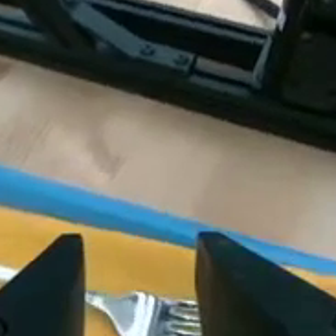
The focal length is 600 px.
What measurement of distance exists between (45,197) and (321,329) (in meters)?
0.206

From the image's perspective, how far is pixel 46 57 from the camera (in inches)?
14.09

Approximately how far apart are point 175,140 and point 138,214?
0.260ft

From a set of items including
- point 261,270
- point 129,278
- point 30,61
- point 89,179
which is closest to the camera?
point 261,270

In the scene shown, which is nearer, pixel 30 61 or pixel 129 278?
pixel 129 278

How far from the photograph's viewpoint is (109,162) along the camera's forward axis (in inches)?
12.38

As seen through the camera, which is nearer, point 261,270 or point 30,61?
point 261,270

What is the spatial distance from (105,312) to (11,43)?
0.198 meters

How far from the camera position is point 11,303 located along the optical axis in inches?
2.90

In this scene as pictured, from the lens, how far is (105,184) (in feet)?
0.997

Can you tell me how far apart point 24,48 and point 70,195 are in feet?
0.445

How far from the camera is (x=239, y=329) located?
8.5cm

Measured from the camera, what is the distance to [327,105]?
0.329 m

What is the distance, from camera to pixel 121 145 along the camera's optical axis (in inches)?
12.77

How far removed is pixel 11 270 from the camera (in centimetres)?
24.5

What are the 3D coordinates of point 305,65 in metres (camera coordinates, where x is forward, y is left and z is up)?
(0.313, -0.068, 0.052)

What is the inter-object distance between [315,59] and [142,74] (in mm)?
94

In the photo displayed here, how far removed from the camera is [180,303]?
0.800 feet

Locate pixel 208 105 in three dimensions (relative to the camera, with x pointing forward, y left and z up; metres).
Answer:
(0.345, -0.021, 0.036)

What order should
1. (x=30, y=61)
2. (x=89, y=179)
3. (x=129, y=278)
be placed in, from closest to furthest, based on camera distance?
(x=129, y=278) < (x=89, y=179) < (x=30, y=61)

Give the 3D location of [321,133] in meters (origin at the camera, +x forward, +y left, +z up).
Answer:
(0.335, -0.081, 0.019)

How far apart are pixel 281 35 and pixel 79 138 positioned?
0.119m
